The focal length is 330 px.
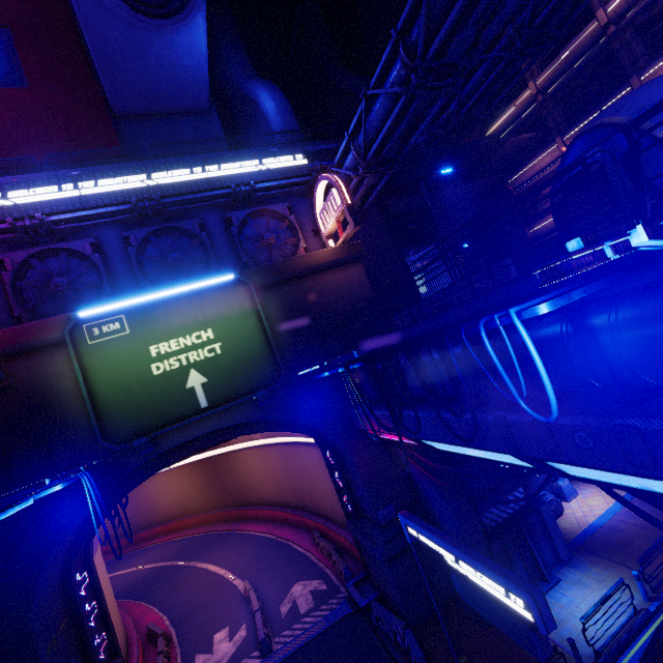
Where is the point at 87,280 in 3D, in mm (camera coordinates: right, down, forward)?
(-12304, -2586, 16719)

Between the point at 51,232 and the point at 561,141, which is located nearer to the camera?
the point at 51,232

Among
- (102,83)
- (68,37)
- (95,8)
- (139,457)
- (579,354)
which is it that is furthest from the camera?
(68,37)

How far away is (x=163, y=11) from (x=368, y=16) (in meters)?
24.4

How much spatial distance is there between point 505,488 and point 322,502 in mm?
15181

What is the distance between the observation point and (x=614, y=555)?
15.1 m

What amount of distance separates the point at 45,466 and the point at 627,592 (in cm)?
2296

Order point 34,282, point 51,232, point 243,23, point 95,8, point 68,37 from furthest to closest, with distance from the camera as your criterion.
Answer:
point 243,23
point 68,37
point 95,8
point 51,232
point 34,282

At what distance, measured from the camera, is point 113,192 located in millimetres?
16203

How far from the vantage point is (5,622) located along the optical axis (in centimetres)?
1150

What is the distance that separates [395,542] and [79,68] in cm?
3849

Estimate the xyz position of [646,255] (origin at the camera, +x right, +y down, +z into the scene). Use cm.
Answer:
(400, -97, 421)

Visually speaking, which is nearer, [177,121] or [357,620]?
[357,620]

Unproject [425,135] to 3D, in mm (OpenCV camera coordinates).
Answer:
(6213, -13010, 21969)

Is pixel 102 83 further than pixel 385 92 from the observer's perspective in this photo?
Yes

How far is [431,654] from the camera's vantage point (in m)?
13.9

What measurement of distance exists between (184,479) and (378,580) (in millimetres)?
33037

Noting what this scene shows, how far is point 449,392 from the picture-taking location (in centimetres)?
955

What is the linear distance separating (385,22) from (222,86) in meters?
17.0

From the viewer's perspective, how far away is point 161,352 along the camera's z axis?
558 inches

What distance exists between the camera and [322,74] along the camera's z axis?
34000 millimetres

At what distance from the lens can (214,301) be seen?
15312 millimetres

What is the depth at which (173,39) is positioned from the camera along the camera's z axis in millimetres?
22203
